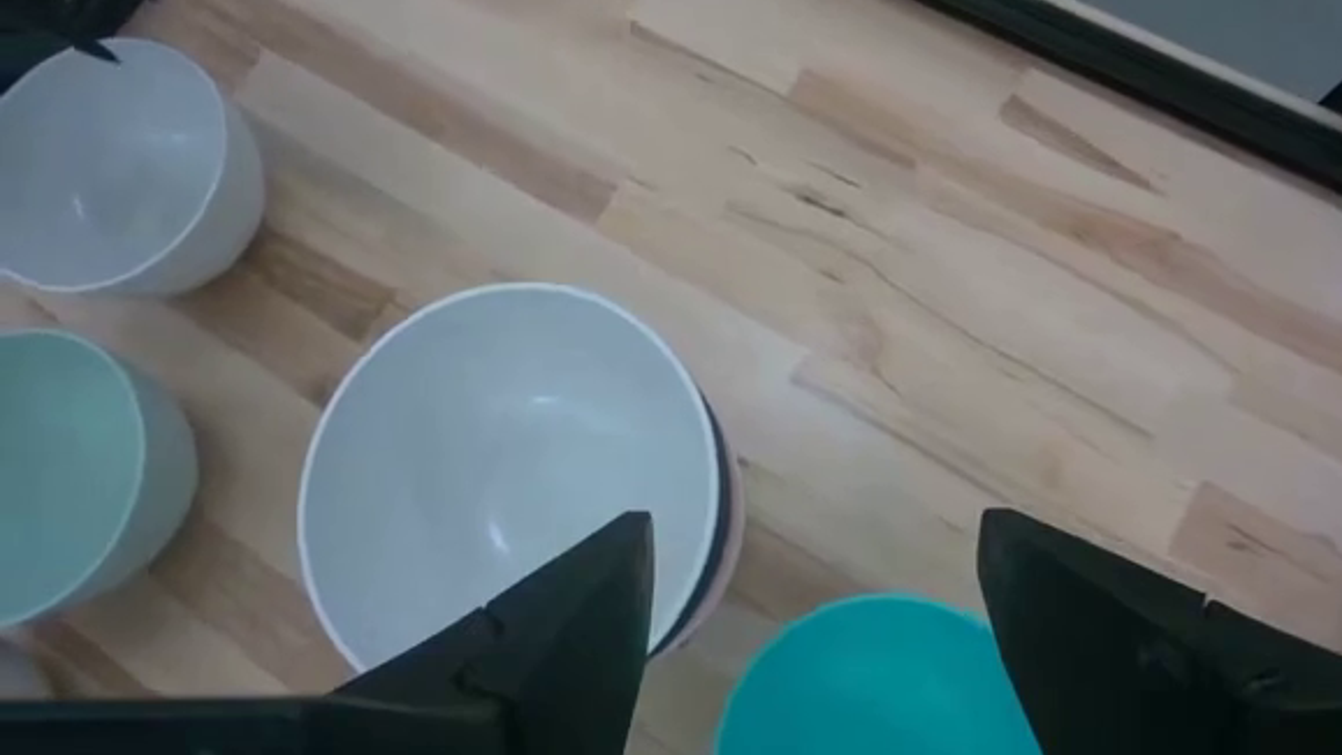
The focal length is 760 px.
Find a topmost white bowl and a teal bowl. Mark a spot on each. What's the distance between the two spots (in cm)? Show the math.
Topmost white bowl: pixel (130, 163), depth ≈ 45.4 cm
Teal bowl: pixel (96, 434), depth ≈ 42.1 cm
Offset across the image ≈ 16.4 cm
Depth offset = 45.4 − 42.1 = 3.3 cm
Straight-line distance = √(offset across the image² + depth offset²) = √(16.4² + 3.3²) = 16.7 cm
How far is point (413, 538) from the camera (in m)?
0.311
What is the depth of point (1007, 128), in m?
0.442
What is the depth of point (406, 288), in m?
0.455
